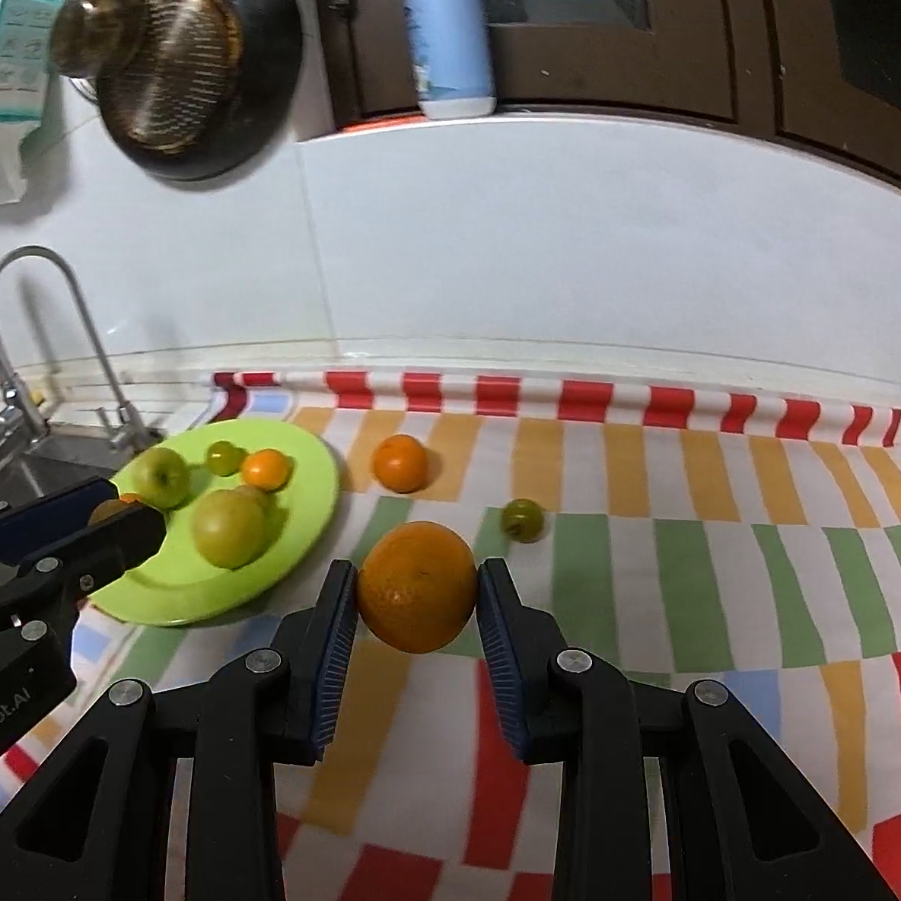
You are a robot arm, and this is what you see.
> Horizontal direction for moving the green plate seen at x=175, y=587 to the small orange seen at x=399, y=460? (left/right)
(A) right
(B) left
A
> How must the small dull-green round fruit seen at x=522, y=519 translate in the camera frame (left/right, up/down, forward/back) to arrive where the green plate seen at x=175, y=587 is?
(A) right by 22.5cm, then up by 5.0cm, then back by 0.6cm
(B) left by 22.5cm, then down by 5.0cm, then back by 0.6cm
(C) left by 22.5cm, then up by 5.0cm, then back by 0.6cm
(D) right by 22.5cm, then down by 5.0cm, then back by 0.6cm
B
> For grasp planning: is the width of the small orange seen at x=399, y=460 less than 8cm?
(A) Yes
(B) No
A
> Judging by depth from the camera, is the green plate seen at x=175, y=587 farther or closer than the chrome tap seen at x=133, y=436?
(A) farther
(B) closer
B
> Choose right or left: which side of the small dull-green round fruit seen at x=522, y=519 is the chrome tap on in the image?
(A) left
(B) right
A
